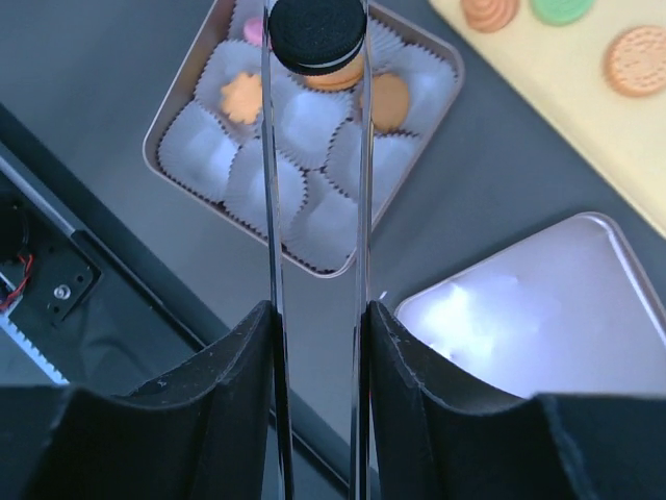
Q1. If this photo were turned upside down, would the round orange cookie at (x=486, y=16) show up to the right or left of the white paper cup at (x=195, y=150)?
A1. left

Q2. Splitting the picture with one vertical line so the white paper cup and the round orange cookie land on different sides, which side gets the white paper cup: left or right?
A2. left

